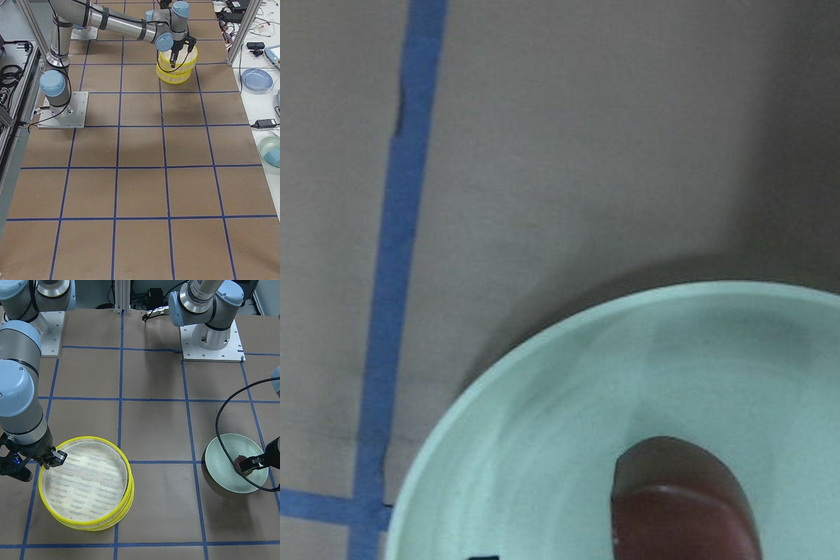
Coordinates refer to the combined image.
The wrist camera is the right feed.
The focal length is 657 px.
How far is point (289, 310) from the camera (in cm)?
19.6
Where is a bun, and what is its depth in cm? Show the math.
Pixel: (685, 552)
Opposite edges: (614, 558), (760, 548)
Span in the image = sqrt((760 - 614)**2 + (558 - 548)**2) = 146 px
Real span ~ 4.0 cm
Depth = focal length * real span / span in the image = 657 * 4.0 / 146 = 18.0 cm
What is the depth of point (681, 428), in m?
0.205
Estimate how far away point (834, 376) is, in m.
0.200
